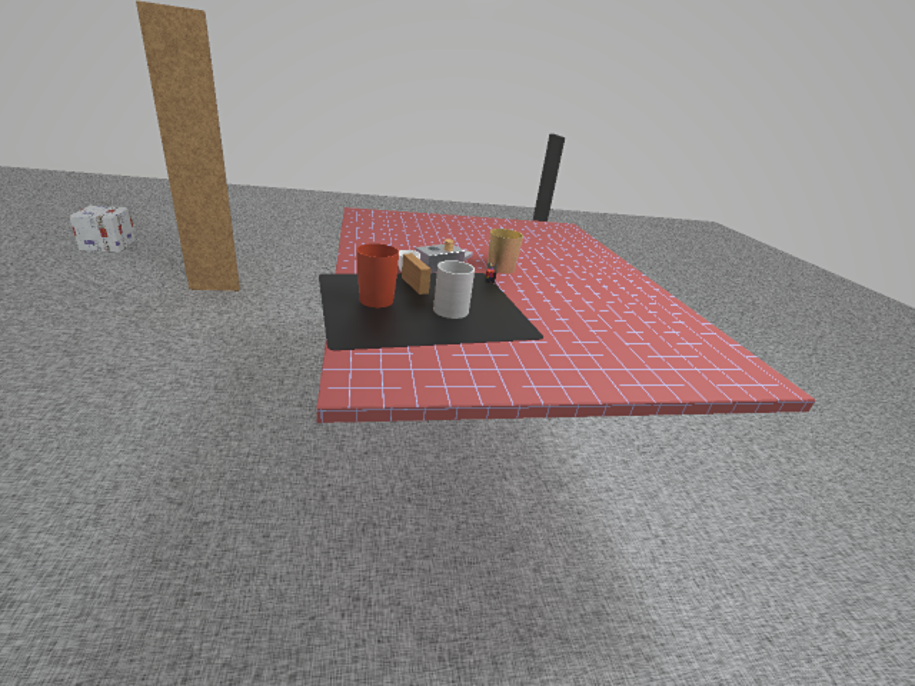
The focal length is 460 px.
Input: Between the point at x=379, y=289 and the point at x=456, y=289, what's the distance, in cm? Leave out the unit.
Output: 15
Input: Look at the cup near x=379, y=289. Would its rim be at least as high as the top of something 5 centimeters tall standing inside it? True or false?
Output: true
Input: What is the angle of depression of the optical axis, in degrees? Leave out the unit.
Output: 29
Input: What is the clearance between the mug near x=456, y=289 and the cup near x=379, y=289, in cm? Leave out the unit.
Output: 8
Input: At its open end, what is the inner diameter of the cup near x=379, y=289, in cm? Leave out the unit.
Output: 8
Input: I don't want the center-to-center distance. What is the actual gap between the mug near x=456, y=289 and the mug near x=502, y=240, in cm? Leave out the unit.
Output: 21
